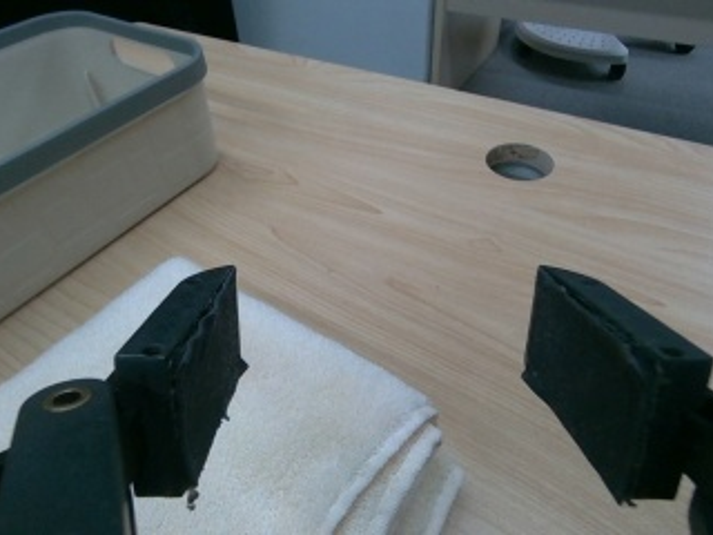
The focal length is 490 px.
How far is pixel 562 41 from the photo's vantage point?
1.65 metres

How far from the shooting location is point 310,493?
0.530ft

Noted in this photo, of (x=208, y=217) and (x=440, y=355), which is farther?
(x=208, y=217)

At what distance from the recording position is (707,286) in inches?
10.84

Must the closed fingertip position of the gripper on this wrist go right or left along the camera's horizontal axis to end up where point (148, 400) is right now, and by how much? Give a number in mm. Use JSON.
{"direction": "left", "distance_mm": 34}

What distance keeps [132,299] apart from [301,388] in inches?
3.47

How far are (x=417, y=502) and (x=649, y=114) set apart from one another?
5.429 ft

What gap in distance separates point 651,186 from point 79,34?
464 millimetres

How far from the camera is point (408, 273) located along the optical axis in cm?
29.2

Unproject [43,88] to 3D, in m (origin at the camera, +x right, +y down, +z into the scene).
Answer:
(-0.270, -0.155, 0.407)

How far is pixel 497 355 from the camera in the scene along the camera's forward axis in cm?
24.9

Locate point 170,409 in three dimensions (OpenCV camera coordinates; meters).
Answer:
(-0.026, 0.020, 0.066)

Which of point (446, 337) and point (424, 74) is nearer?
point (446, 337)

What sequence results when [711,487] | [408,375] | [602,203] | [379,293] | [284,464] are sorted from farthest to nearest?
1. [602,203]
2. [379,293]
3. [408,375]
4. [284,464]
5. [711,487]

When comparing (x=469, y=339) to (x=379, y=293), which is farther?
(x=379, y=293)

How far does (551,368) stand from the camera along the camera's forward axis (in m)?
0.09

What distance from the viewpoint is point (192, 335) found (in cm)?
7.3

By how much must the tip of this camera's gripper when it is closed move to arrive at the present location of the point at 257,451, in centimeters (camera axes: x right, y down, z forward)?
(-4.1, 6.0, 6.0)

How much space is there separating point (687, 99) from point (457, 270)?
1.65 meters

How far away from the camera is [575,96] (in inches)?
61.97

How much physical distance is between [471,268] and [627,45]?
6.358ft

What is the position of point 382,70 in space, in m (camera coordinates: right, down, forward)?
(0.079, -0.618, 1.517)

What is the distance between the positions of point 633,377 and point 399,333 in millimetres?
195

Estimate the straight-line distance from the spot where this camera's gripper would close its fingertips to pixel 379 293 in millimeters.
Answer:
170

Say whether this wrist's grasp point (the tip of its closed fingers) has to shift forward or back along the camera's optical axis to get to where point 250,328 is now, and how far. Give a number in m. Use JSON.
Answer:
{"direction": "forward", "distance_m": 0.085}

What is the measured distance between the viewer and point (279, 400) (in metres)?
0.18

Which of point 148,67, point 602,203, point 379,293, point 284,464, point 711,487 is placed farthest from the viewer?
point 148,67
